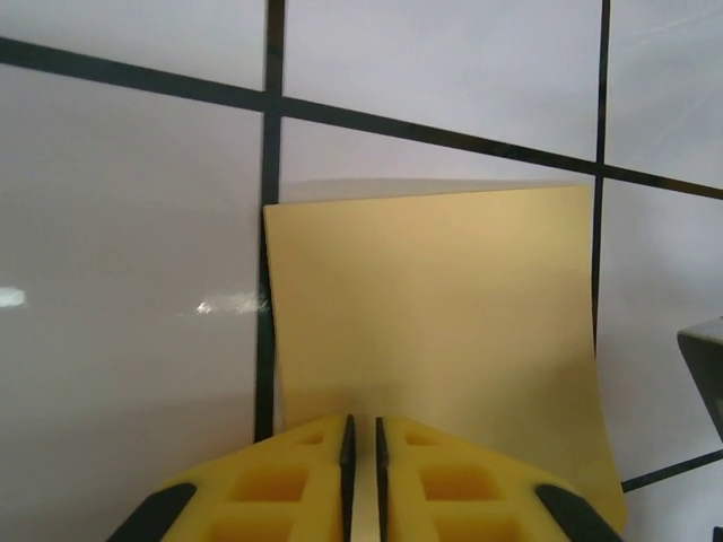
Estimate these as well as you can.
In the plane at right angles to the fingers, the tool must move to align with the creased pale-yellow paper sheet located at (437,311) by 1.7 centimeters right and 1.7 centimeters up.
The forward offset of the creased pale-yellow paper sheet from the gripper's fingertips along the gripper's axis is 2.2 centimeters.
